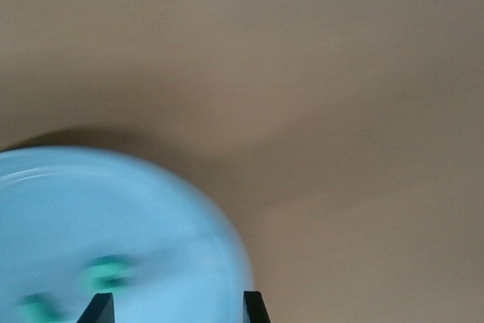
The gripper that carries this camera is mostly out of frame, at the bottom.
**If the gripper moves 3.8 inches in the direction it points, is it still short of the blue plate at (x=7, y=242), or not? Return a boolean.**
false

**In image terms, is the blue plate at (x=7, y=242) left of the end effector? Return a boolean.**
true

